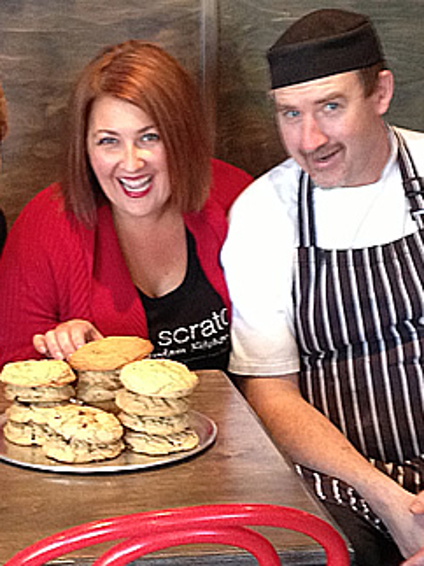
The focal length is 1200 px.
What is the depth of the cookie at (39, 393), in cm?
207.8
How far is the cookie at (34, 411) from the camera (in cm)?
207.4
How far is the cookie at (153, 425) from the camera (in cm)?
203.1
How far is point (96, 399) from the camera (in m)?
2.227
